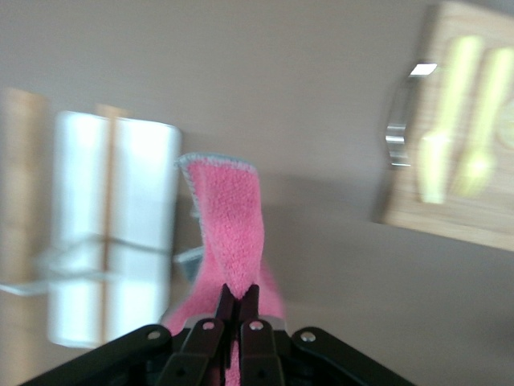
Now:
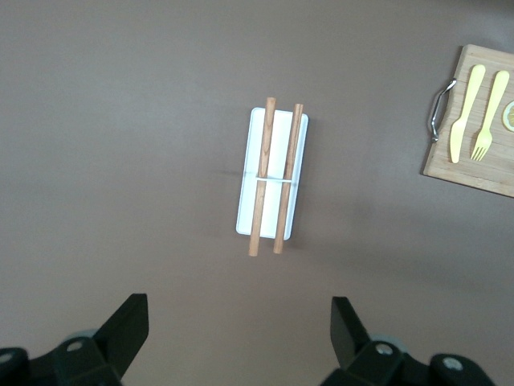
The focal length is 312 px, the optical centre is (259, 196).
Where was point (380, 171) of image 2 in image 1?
[309, 221]
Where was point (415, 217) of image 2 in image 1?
[370, 293]
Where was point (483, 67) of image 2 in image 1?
[470, 40]
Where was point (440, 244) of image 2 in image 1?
[410, 333]
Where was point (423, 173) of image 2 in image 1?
[380, 221]
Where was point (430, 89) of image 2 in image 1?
[385, 79]
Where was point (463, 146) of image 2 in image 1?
[444, 175]
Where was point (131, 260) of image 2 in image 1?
out of view
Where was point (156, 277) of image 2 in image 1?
out of view
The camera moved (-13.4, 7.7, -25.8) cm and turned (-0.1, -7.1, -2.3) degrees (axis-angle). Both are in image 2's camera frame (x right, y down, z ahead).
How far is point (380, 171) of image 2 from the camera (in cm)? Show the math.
In image 1: (309, 221)
Lens distortion: small
With the camera's turn undone = (309, 221) rotated by (0.1, 7.1, 2.3) degrees = (349, 224)
Disparity in y = 224 - 171 = 53 px
Pixels from centre = 224 - 196 = 28 px
Depth = (focal length * move down - pixels from centre * move ahead) / disparity = (312 * 7.7 - 28 * (-25.8)) / 53 = (2402.4 - (-722.4)) / 53 = 3124.8 / 53 = 59.0 cm
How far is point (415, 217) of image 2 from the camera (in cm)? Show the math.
In image 1: (370, 293)
Lens distortion: small
With the camera's turn undone = (370, 293) rotated by (0.1, 7.1, 2.3) degrees = (411, 303)
Disparity in y = 303 - 217 = 86 px
Pixels from centre = 303 - 196 = 107 px
Depth = (focal length * move down - pixels from centre * move ahead) / disparity = (312 * 7.7 - 107 * (-25.8)) / 86 = (2402.4 - (-2760.6)) / 86 = 5163 / 86 = 60.0 cm
